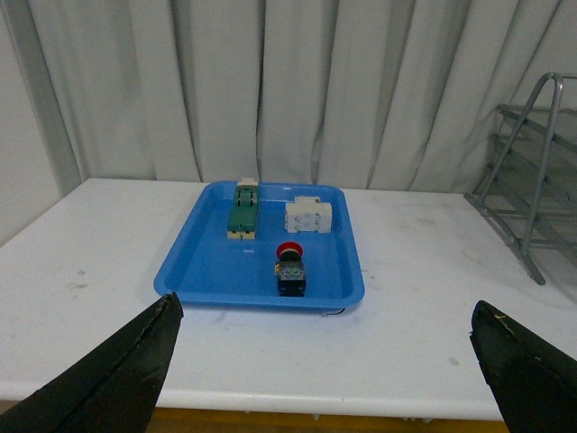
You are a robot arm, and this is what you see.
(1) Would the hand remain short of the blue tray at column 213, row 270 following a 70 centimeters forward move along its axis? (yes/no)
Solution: No
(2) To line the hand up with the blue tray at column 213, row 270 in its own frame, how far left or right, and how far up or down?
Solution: Left 11.6 centimeters, down 24.9 centimeters
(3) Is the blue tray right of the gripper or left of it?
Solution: left
